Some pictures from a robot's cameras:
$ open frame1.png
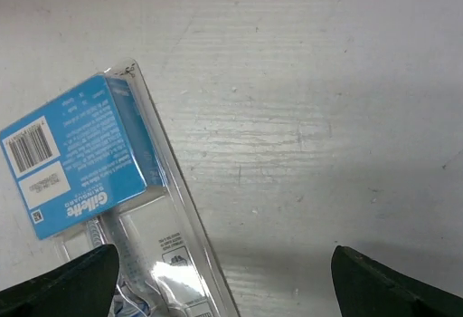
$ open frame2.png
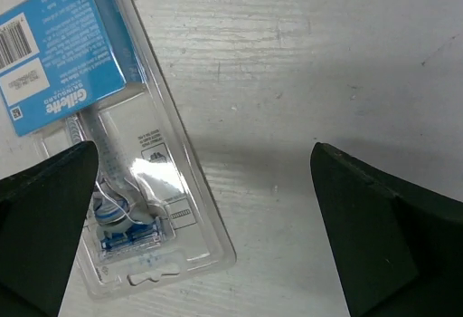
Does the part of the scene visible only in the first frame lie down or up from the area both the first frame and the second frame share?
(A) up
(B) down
A

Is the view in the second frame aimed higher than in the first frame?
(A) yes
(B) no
B

